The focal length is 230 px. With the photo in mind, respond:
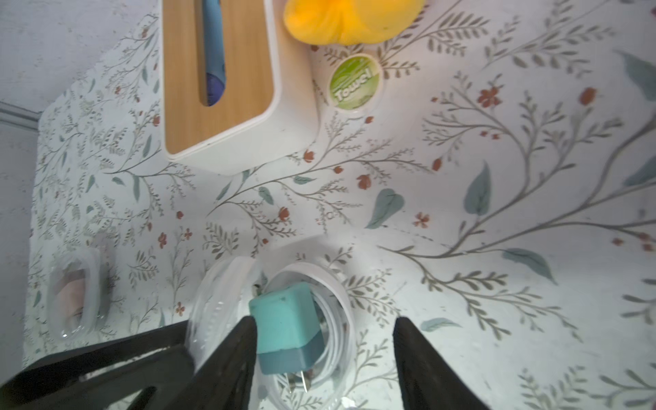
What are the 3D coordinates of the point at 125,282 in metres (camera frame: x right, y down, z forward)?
(-0.263, 0.100, 0.301)

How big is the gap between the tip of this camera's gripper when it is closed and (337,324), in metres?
0.071

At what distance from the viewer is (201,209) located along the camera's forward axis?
0.256 meters

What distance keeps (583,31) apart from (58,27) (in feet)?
2.152

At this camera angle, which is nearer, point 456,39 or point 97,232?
point 456,39

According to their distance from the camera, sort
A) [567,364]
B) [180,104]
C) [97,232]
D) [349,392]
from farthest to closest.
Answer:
[97,232] → [180,104] → [349,392] → [567,364]

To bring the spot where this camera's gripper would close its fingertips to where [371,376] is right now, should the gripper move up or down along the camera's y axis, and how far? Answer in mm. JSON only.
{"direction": "down", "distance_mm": 67}

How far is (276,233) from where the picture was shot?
211 millimetres

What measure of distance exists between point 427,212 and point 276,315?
11.9cm

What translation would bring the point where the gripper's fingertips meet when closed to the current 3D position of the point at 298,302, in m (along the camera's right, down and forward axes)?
(-0.017, 0.008, 0.046)

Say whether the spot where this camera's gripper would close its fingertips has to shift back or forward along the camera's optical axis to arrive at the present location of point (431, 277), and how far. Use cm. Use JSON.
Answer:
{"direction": "forward", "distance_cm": 6.1}

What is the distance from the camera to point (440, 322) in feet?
0.496

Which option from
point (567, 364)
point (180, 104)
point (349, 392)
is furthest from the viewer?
point (180, 104)

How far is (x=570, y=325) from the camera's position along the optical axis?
0.414ft

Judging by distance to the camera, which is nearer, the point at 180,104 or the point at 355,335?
the point at 355,335

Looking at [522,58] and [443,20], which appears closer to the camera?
[522,58]

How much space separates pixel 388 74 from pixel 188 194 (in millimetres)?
242

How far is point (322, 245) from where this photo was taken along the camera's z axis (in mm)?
191

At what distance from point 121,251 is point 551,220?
0.452 m

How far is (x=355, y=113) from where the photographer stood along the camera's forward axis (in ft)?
0.598

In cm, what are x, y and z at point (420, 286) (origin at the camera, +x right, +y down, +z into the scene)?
(6.6, 5.5, 15.8)

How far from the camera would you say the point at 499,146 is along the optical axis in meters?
0.148

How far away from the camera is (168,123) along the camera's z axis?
7.72 inches

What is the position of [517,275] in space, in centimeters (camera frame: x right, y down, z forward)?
(11.6, 4.2, 13.8)

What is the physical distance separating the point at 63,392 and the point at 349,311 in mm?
146

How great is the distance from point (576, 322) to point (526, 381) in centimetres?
4.1

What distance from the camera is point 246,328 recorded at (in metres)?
0.086
